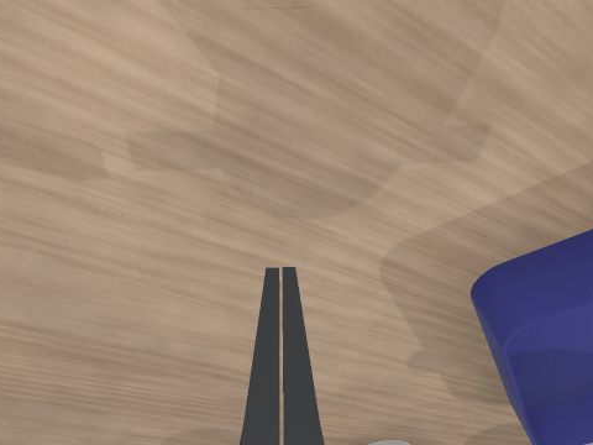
Q: farther from camera: point [151, 169] or point [496, 425]?
A: point [496, 425]
Q: How far from the camera would you say point [192, 116] is? (Unit: inches) Round it. Digits only.
A: 5
Q: i need the depth for point [190, 282]
(Unit: inches) Round it. Digits only.
A: 7
Q: Estimate the true distance between point [534, 278] and point [192, 116]. (Unit: inches) Round it. Digits only.
A: 7
Q: Compute the depth of point [534, 278] in camera coordinates. (Unit: inches) Round it. Digits only.
A: 7
Q: What depth would a depth sensor at the camera report for point [159, 188]? (Unit: inches) Round it. Digits only.
A: 6
Q: Has point [578, 52] got more than 4in of space between it and the camera?
A: yes
